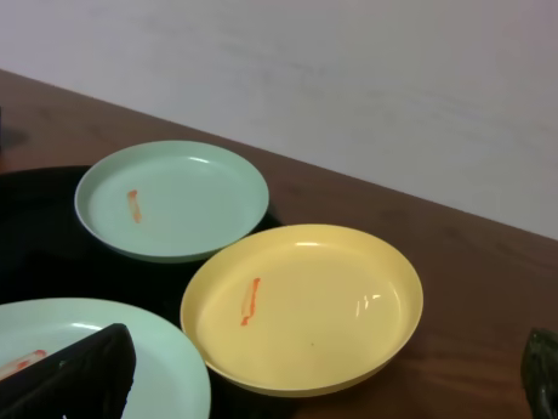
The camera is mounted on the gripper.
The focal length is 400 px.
<question>How far across, left or right, is the yellow plate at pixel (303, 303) from the jaws (cm)?</question>
<answer>left: 1.7 centimetres</answer>
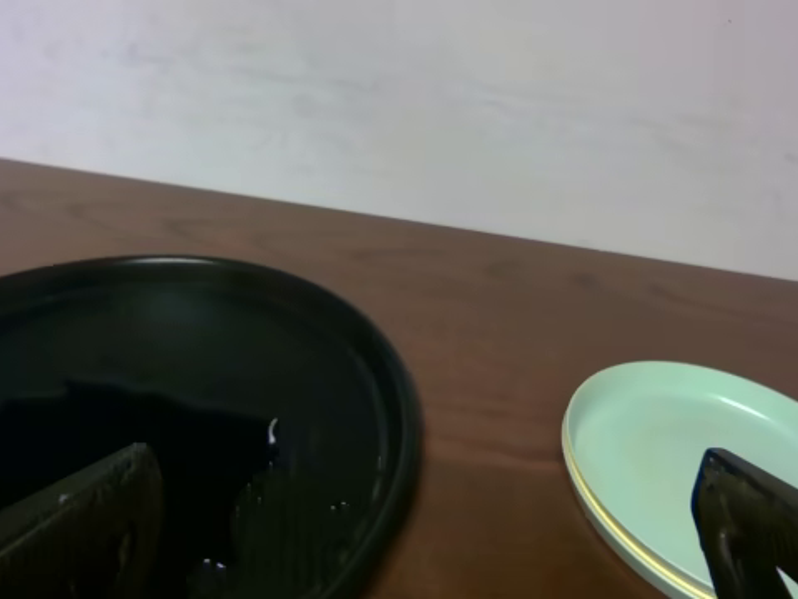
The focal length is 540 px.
<question>How far across, left or right, is the pale mint plate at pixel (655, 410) from the jaws?
A: left: 15.9 centimetres
B: right: 15.9 centimetres</question>
<answer>B</answer>
